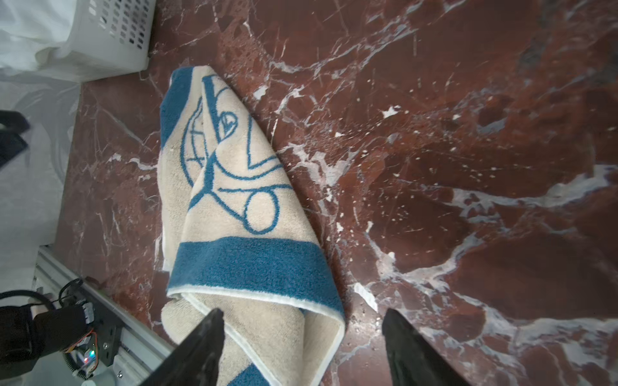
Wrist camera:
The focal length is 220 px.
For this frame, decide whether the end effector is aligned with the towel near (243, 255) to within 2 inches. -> no
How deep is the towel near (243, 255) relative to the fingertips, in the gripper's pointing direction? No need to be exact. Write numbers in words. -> four inches
